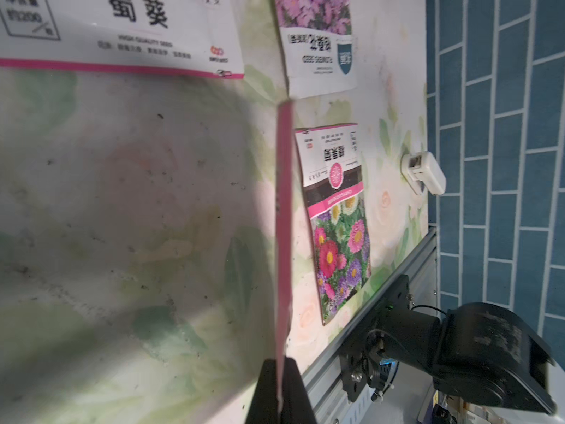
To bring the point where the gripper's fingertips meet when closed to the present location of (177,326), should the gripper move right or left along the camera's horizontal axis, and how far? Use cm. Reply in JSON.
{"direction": "left", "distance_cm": 5.7}

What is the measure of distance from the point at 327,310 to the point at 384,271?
14.7 centimetres

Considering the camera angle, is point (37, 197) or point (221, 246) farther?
point (221, 246)

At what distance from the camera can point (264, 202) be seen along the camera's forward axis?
0.565 ft

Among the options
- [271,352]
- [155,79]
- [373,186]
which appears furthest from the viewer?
[373,186]

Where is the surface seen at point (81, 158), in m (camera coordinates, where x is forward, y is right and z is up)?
(0.100, -0.084, 0.021)

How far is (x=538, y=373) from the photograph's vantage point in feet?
0.721

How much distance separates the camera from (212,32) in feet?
0.460

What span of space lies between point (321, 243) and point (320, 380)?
0.129 metres

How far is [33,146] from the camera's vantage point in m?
0.089

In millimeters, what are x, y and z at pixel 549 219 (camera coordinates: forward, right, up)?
(417, 459, -12)

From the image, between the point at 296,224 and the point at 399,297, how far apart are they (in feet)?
0.844

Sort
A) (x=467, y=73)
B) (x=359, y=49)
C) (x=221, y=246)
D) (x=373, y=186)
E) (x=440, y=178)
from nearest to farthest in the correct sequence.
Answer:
(x=221, y=246) < (x=359, y=49) < (x=373, y=186) < (x=440, y=178) < (x=467, y=73)

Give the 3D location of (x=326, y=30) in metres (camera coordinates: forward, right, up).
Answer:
(0.214, 0.037, 0.144)

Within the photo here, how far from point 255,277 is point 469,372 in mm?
230

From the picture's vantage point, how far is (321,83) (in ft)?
0.697

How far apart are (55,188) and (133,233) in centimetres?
3.3

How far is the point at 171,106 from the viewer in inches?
4.92

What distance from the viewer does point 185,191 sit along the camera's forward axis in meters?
0.131

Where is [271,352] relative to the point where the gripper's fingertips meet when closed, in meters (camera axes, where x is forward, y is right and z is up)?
(0.087, -0.007, -0.047)

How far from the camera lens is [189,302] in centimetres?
13.4

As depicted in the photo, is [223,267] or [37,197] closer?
[37,197]

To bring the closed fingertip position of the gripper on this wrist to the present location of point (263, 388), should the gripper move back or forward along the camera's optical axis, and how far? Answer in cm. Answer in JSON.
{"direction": "back", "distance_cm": 2.0}

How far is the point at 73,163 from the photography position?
9.8 centimetres

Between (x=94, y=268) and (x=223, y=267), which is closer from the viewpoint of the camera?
(x=94, y=268)

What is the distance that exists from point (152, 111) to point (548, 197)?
0.594m

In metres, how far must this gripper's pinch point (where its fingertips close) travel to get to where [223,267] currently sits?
0.071
